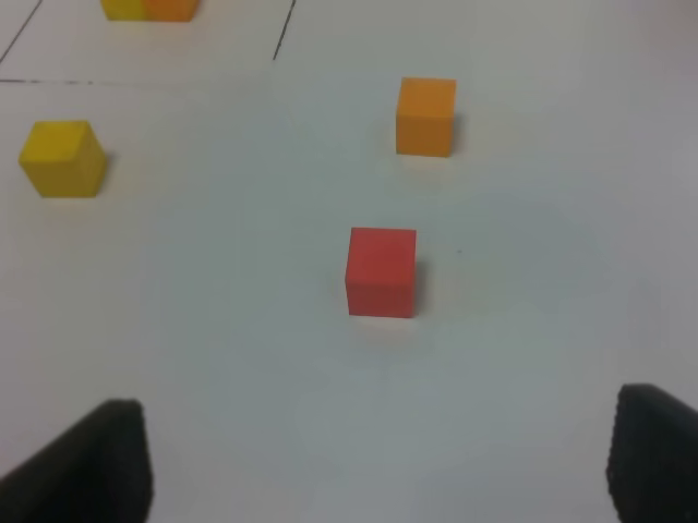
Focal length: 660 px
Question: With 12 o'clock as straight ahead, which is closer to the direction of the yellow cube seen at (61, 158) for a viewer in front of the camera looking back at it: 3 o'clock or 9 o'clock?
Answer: 3 o'clock

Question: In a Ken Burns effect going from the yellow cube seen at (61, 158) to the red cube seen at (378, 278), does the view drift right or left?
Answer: right

